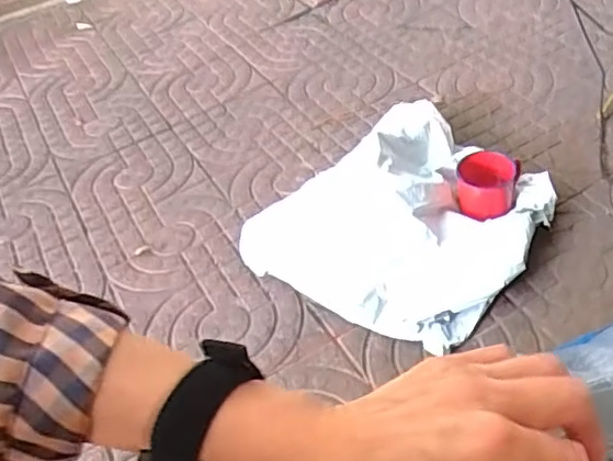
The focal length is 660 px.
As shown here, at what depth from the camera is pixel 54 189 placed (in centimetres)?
144.4

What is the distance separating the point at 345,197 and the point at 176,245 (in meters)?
0.330

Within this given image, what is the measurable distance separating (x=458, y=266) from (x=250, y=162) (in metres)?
0.554

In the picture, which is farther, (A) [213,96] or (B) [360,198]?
(A) [213,96]

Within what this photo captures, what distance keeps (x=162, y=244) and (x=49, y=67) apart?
993mm

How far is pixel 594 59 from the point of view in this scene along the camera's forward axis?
1.353m

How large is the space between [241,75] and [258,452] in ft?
4.824

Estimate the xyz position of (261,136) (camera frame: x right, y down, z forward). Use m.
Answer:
(-0.093, -0.200, 1.429)

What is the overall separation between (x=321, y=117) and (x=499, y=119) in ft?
1.227

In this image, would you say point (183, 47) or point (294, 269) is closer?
point (294, 269)

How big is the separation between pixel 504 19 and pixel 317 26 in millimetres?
474

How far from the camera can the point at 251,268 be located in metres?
1.102

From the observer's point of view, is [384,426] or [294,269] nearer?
[384,426]

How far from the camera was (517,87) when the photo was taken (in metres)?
1.363

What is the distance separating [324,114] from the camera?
4.691ft

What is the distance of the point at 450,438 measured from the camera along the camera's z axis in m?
0.252

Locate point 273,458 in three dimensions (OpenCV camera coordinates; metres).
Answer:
(-0.012, 0.089, 0.264)

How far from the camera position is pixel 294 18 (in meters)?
1.824

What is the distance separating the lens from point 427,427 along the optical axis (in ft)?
0.852

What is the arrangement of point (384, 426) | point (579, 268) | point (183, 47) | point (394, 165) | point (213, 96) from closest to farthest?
1. point (384, 426)
2. point (579, 268)
3. point (394, 165)
4. point (213, 96)
5. point (183, 47)

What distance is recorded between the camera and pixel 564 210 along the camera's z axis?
1.079 meters

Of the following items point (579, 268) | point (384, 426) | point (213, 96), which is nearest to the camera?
point (384, 426)

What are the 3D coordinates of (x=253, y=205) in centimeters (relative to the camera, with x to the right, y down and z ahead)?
(-9.4, -4.6, 123.9)
